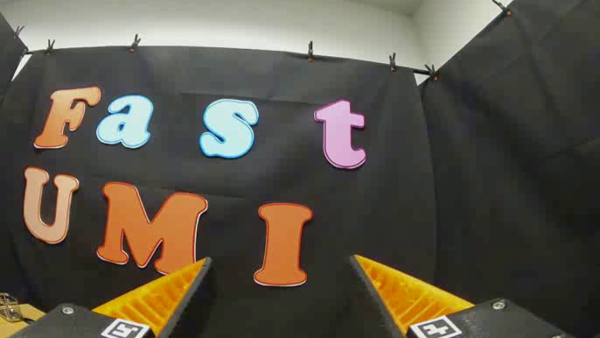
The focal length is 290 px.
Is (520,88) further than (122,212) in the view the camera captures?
No

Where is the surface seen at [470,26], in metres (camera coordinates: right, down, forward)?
(1.100, -0.955, 1.306)

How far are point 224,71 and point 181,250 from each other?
0.752 meters

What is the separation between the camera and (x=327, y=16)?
2.043 meters

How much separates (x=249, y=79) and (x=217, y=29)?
1.230m

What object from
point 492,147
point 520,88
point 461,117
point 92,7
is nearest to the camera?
point 520,88

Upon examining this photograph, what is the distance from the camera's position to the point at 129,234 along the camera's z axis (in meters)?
0.740

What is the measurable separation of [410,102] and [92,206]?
1.252m

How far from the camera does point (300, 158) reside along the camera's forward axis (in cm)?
93.4

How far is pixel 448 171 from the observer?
0.911 m

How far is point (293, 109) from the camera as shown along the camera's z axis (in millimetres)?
995

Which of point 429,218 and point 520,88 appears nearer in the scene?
point 520,88

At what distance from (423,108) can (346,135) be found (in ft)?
1.364

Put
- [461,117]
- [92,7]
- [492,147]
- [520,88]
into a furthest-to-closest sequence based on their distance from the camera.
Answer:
[92,7]
[461,117]
[492,147]
[520,88]

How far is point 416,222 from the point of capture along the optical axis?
910mm

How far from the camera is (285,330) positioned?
76.9cm

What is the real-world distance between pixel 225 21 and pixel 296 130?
155.3 cm

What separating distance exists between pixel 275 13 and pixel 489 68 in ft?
6.092

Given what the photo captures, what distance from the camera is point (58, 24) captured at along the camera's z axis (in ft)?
4.437

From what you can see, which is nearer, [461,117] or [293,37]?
[461,117]

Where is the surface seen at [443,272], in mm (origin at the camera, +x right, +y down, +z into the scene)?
(494, 419, 827)

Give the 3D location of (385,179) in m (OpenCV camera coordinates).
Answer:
(0.301, 0.049, 0.962)

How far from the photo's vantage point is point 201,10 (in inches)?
71.14
